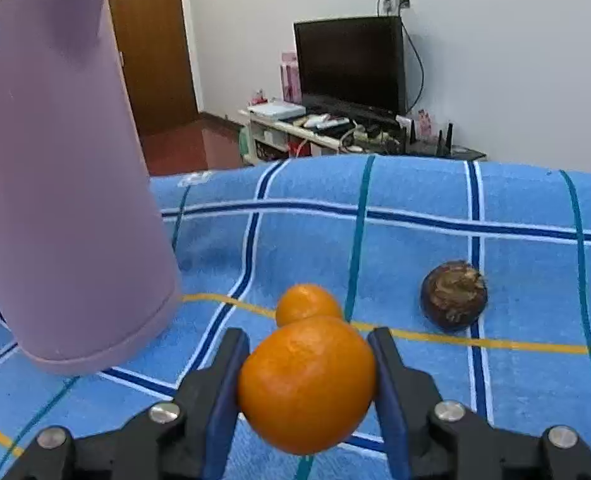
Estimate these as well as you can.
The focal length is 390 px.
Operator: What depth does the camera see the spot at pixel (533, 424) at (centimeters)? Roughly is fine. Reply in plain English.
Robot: The range from the camera to the spot at pixel (533, 424) is 15 centimeters.
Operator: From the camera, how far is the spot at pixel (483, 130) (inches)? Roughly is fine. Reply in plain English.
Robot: The distance from the camera to the spot at pixel (483, 130) is 54 inches.
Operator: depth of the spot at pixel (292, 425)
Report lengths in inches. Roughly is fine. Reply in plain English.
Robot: Measured from the camera, the spot at pixel (292, 425) is 3 inches away.
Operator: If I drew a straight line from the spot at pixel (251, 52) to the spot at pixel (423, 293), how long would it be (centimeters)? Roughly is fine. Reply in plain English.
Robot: The Euclidean distance from the spot at pixel (251, 52) to the spot at pixel (423, 293) measures 300 centimeters.
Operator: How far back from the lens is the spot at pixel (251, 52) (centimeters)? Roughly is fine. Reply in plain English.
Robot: In this image, the depth of the spot at pixel (251, 52) is roughly 277 centimeters.
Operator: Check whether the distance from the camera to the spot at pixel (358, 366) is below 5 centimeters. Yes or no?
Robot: no
